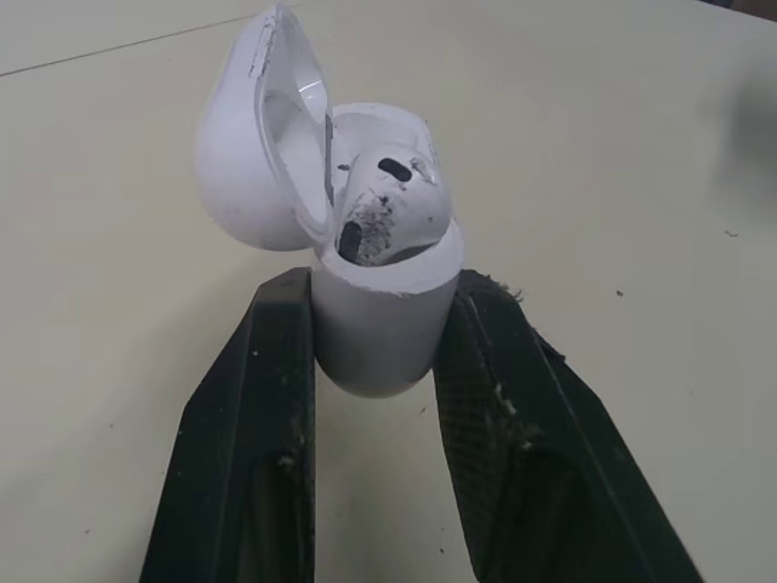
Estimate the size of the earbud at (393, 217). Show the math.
True span: about 1.6 cm
Endpoints: (393, 145), (393, 262)
Apparent span = 262 - 145 = 117 px
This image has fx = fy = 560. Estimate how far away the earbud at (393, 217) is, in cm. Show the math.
Distance = focal length * true span / apparent span = 560 * 1.6 / 117 = 7.7 cm
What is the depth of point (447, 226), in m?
0.075
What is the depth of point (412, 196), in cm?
7.1
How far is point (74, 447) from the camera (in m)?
0.112
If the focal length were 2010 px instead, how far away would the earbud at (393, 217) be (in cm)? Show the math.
Distance = focal length * true span / apparent span = 2010 * 1.6 / 117 = 27.5 cm
